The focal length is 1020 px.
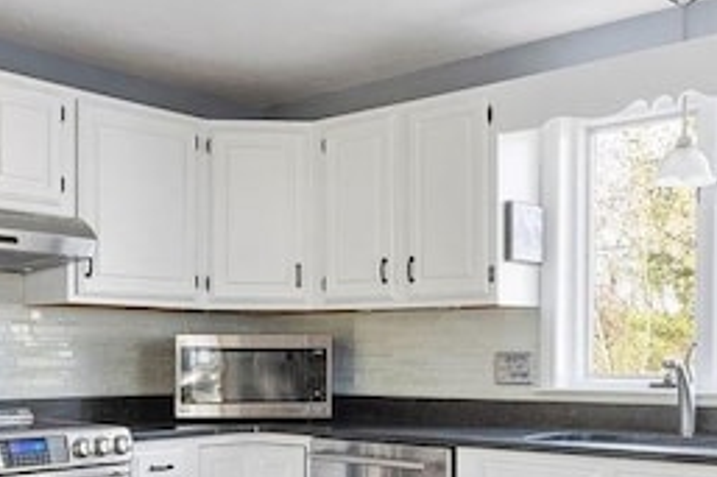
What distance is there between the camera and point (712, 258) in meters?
3.55

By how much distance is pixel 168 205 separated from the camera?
13.8 ft

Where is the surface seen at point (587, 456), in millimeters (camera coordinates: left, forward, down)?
(-688, 3038, 657)

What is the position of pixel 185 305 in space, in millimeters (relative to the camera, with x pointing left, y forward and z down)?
(722, 4251, 284)

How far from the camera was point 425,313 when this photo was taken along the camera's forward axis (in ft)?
14.1

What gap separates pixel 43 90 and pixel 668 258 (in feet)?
7.74

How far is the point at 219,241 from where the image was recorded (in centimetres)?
435

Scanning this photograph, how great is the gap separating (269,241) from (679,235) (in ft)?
5.48

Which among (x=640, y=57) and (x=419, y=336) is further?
(x=419, y=336)

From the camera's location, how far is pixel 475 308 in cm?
402

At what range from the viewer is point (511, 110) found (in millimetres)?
3748

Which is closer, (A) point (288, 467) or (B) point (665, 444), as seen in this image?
(B) point (665, 444)

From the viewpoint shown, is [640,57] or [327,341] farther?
[327,341]

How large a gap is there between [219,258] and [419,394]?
3.38 feet

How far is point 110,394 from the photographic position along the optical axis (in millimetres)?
4309

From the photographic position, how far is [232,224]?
436 cm

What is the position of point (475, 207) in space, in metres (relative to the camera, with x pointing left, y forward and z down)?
(-0.43, 3.82, -0.11)

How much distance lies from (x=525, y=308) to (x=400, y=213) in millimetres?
615

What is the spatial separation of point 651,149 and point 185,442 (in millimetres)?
2048

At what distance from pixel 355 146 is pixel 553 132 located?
80 cm

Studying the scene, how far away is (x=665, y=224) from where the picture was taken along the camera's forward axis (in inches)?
146
